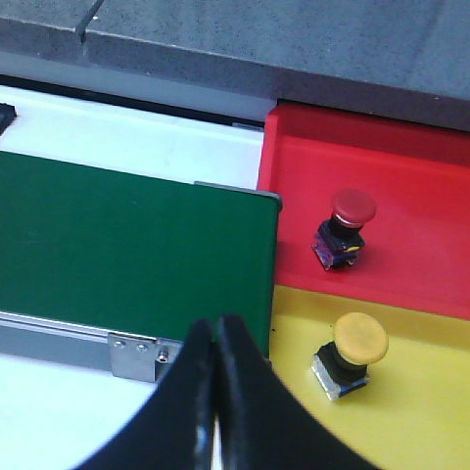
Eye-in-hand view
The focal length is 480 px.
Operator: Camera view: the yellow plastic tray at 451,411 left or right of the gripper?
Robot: right
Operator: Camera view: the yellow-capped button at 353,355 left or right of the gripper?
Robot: right
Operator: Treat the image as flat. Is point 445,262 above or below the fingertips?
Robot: above
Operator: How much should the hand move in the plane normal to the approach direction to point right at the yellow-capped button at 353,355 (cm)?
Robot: right by 9.2 centimetres / down by 13.0 centimetres
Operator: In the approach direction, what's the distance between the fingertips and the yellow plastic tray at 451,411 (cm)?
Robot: roughly 21.2 centimetres
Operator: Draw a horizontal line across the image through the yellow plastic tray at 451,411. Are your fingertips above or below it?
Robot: above
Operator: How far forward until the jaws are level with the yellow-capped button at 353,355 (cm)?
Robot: roughly 18.1 centimetres
